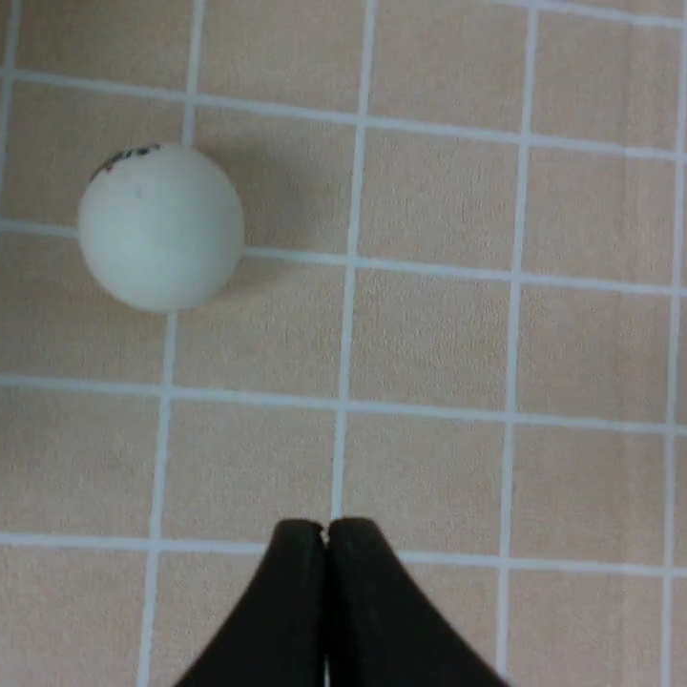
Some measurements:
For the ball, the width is 3.8 centimetres.
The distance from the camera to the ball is 19.3 centimetres.
